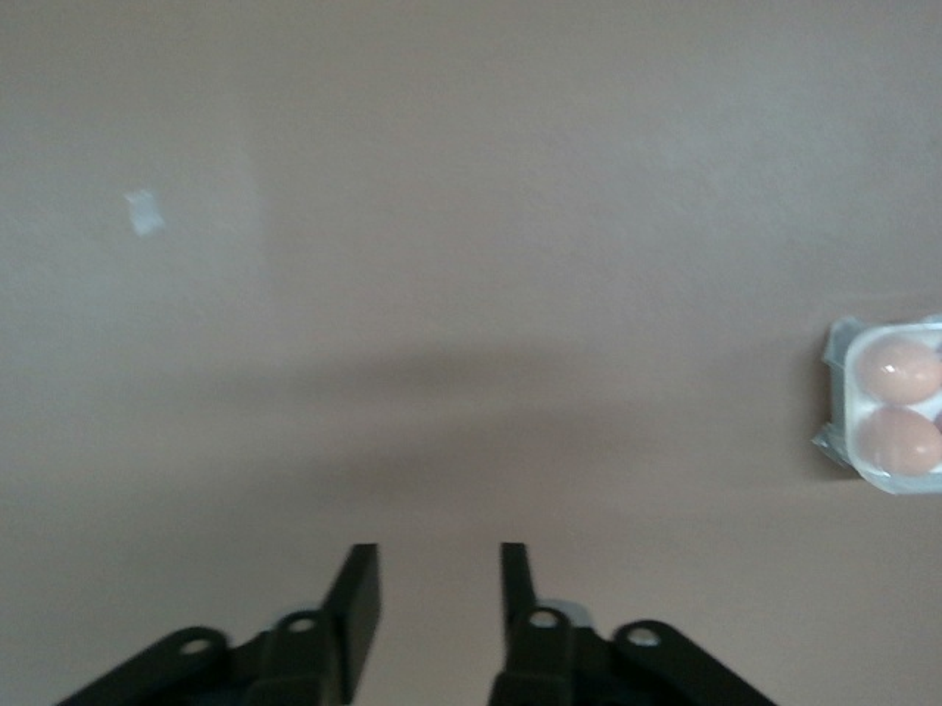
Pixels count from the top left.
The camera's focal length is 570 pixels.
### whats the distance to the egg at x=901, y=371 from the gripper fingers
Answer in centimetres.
That's about 31.7 centimetres.

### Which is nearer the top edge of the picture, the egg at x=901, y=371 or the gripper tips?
The egg at x=901, y=371 is closer to the top edge than the gripper tips.

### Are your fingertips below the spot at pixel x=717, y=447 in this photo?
Yes.

